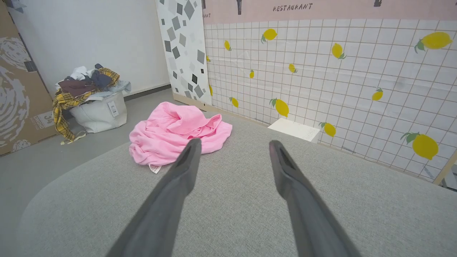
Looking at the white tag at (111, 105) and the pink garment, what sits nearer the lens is the pink garment.
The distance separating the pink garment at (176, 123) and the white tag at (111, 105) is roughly 1.2 m.
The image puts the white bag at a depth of 1.3 m.
